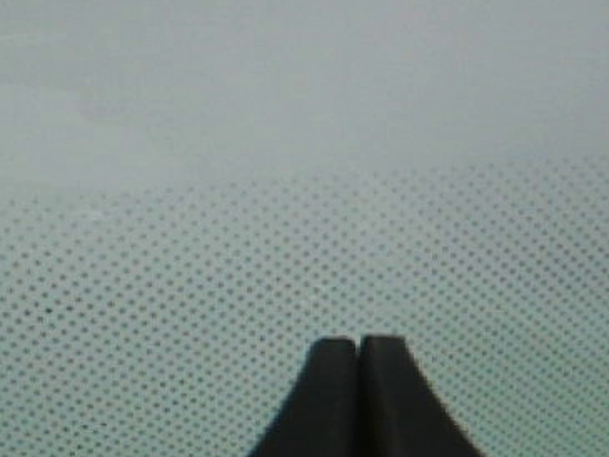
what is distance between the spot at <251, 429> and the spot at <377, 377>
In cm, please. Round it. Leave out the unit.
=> 19
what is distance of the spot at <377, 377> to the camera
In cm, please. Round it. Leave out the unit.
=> 10
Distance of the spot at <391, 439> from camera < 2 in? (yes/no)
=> no
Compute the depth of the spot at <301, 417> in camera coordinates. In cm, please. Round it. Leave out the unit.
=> 9
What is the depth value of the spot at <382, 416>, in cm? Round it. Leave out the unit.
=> 9
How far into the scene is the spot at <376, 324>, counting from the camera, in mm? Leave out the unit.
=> 274
